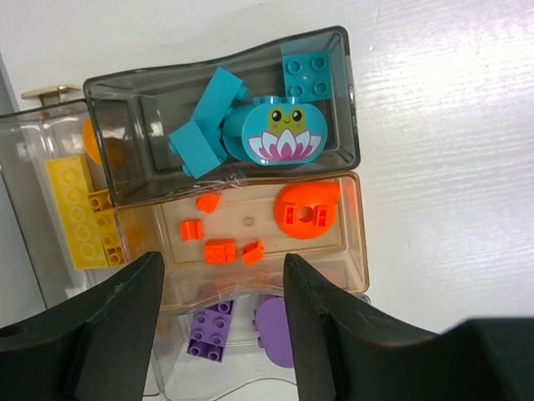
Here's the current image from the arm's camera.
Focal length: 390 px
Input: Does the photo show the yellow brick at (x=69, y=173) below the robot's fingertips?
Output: No.
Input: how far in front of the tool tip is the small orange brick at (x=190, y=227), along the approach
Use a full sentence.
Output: Counting only the direction the gripper points, the small orange brick at (x=190, y=227) is ahead of the jaw tips by 11.0 centimetres.
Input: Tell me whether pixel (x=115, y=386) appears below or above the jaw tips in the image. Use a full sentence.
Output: In the image, pixel (x=115, y=386) is below the jaw tips.
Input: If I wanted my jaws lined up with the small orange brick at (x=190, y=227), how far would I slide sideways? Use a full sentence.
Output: I need to move sideways to line up with the small orange brick at (x=190, y=227), and the move is 3.1 centimetres left.
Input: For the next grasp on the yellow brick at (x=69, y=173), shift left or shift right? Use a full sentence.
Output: With respect to the fingers, the yellow brick at (x=69, y=173) is located on the left.
